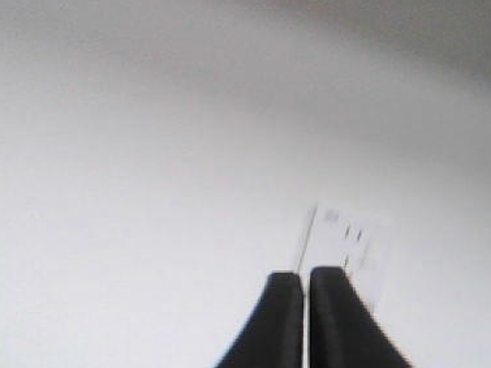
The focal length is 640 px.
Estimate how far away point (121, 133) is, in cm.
56.6
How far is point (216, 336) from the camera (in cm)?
56.6
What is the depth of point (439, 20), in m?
0.653
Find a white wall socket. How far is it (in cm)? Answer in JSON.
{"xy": [341, 240], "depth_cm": 61.4}
